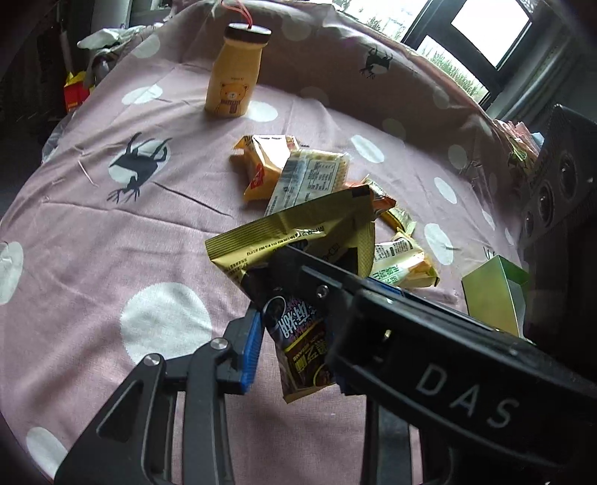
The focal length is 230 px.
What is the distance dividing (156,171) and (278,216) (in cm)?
16.3

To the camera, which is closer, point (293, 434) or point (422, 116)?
point (293, 434)

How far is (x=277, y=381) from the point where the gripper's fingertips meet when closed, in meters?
0.064

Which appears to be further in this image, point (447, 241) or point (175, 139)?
point (447, 241)

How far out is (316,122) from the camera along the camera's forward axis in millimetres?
334

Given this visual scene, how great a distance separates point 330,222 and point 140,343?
148 millimetres

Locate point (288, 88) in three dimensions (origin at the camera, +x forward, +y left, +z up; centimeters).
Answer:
(38.9, 2.2, 31.5)

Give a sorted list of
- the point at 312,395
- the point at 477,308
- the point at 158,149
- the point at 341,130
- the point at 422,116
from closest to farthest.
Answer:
1. the point at 312,395
2. the point at 158,149
3. the point at 477,308
4. the point at 341,130
5. the point at 422,116

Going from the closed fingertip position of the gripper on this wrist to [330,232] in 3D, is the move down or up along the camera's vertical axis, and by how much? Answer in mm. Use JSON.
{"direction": "up", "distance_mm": 41}

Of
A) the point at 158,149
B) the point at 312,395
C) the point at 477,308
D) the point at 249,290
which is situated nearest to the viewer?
the point at 249,290

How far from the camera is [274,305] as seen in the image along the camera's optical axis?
0.108m

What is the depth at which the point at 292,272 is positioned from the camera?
0.099m

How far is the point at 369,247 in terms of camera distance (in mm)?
116

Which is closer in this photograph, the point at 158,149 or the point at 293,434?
the point at 293,434

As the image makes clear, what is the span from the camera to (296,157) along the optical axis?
200mm

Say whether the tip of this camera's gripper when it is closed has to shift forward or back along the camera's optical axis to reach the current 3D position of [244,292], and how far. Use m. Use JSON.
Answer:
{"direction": "back", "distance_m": 0.022}

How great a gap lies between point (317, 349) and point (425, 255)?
0.159 metres

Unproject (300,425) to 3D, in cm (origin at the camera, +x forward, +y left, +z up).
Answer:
(12.4, 0.0, -12.8)

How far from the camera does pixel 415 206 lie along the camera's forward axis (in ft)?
1.026

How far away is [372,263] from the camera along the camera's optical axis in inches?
4.61

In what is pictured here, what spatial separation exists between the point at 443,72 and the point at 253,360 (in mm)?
748

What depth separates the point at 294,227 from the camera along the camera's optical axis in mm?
115

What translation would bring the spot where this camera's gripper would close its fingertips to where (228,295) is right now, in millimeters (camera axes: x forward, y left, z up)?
(32, 53, -4)

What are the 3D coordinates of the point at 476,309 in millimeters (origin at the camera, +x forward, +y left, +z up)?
(227, -235, -87)

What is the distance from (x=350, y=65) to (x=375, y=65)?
6.1 cm

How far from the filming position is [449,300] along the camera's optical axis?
236 mm

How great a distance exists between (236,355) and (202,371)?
1.5 cm
